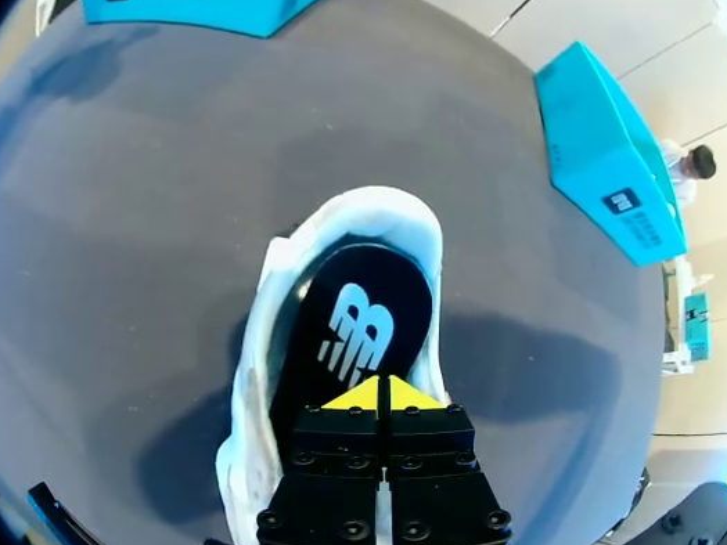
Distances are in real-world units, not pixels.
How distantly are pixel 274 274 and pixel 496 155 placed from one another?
0.302 metres

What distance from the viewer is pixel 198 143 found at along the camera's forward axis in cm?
19.3

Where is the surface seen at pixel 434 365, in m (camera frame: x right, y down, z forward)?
(0.031, 0.042, 0.122)

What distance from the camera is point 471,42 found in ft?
1.192

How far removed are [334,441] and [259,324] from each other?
0.191 ft

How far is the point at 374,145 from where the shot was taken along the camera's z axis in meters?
0.244

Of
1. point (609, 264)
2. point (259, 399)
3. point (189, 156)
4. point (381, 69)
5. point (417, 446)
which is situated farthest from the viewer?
point (609, 264)

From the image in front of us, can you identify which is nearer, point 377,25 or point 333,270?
point 333,270

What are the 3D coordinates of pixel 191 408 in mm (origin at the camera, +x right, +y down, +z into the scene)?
(-118, 92, 158)

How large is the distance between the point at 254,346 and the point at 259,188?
138mm

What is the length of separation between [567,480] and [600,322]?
242 millimetres

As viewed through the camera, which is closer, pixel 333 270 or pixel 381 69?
pixel 333 270

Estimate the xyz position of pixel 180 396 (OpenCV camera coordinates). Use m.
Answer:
(-0.126, 0.083, 0.157)

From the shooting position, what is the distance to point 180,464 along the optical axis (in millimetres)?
143

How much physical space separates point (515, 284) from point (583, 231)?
205 mm

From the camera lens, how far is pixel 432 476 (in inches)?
2.36

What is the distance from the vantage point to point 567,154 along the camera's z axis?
0.312 metres

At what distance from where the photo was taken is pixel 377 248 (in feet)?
0.371

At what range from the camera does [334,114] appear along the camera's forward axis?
0.238m

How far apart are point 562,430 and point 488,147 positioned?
1.201 feet

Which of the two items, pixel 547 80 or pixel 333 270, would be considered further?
pixel 547 80

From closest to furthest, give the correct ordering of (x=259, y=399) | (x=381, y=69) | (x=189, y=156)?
(x=259, y=399) < (x=189, y=156) < (x=381, y=69)

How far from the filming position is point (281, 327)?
11.6 cm
